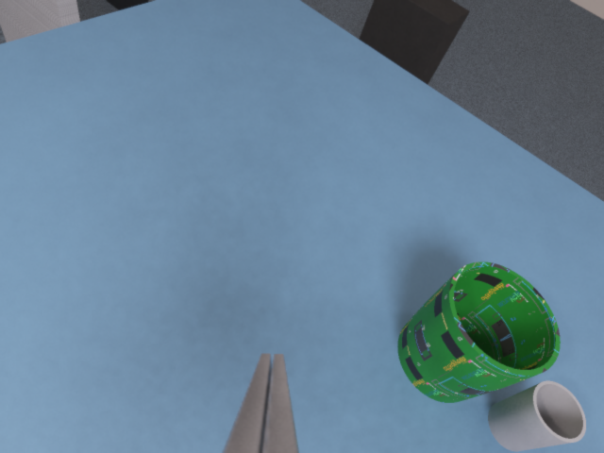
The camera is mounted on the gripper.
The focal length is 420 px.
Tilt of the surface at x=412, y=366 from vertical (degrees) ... 4°
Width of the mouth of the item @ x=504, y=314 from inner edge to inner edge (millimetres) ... 82 millimetres
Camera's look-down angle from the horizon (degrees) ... 52°
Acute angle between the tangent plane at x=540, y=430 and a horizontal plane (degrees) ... 89°
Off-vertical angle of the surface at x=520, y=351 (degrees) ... 2°
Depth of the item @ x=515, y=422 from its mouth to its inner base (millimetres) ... 57 millimetres
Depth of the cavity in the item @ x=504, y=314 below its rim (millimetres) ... 95 millimetres
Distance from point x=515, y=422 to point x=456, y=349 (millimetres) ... 94 millimetres
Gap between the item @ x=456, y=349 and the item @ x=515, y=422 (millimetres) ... 14 millimetres
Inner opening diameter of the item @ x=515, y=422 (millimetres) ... 39 millimetres
